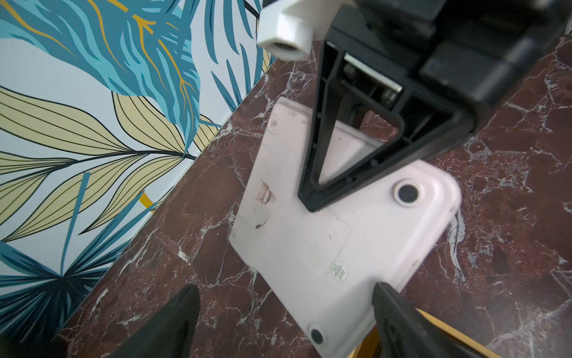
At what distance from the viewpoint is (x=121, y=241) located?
0.490 m

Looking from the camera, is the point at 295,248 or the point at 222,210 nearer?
the point at 295,248

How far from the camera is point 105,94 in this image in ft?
1.262

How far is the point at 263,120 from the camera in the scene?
0.499m

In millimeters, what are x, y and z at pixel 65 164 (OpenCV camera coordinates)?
(-414, -25, 376)

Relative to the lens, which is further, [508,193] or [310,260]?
[508,193]

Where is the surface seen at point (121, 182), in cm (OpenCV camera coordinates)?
(-37.0, 0.9, 45.1)

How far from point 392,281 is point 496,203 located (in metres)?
0.277

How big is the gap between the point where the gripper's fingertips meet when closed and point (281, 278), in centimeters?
4.1

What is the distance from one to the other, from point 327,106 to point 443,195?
0.204 feet

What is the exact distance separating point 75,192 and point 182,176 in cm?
19.5

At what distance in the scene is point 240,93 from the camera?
59.7cm

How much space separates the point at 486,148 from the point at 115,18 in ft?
2.120

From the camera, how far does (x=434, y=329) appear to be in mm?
67

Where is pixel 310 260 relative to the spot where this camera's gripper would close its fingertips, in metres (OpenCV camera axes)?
(0.015, -0.004, 0.025)

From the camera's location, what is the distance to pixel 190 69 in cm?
47.8

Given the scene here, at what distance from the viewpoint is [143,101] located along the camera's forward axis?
43.2 centimetres

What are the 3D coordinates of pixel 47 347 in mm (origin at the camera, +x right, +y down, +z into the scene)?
(-488, 323, 410)

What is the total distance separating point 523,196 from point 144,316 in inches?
24.18

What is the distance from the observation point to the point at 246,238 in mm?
151

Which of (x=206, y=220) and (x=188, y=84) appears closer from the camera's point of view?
(x=206, y=220)

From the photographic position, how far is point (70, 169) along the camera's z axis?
1.255 feet

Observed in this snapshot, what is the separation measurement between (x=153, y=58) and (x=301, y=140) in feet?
1.533

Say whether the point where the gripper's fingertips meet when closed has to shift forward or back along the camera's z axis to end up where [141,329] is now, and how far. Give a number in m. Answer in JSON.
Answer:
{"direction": "back", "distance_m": 0.029}

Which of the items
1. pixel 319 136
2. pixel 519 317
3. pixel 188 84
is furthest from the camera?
pixel 188 84

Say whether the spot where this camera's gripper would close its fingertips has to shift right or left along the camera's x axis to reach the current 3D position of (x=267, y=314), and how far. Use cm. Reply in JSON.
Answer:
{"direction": "left", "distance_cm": 2.6}

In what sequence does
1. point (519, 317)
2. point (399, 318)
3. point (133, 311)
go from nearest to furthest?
1. point (399, 318)
2. point (519, 317)
3. point (133, 311)
